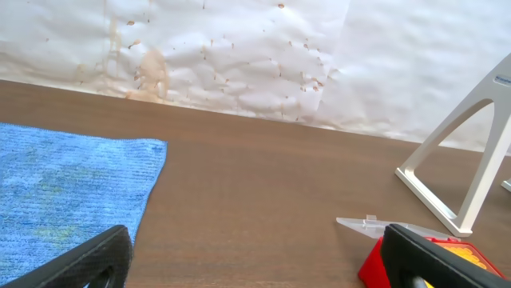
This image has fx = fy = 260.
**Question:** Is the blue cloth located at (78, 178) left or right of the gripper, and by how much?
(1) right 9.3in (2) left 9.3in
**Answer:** 2

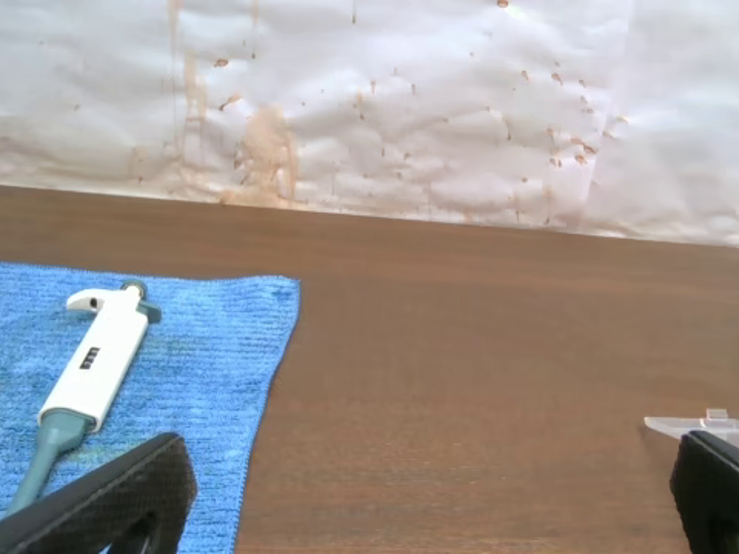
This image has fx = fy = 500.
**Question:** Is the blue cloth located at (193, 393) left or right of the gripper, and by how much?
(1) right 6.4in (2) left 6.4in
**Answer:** 2

